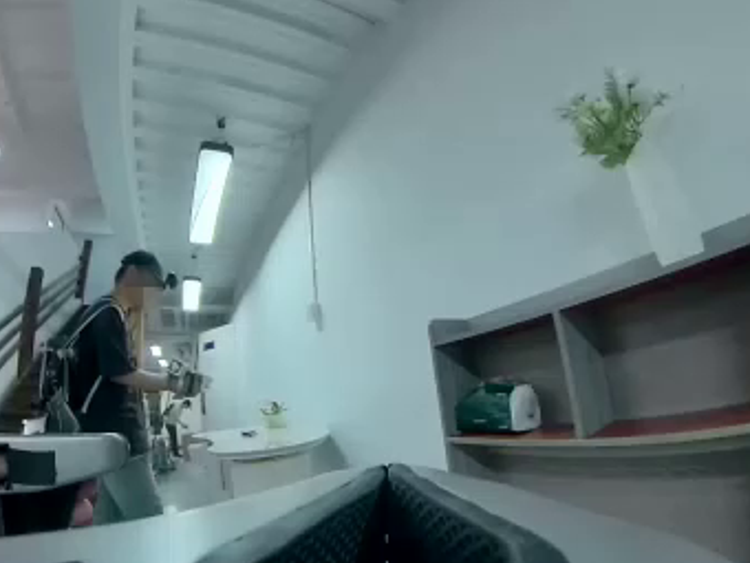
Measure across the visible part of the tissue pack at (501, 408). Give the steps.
True span ≈ 17.2 cm
Endpoints: (455, 408), (539, 408)
Apparent span = 539 - 455 = 84 px
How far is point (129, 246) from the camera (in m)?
2.564
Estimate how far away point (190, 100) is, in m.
1.592
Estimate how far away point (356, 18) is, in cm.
132.2
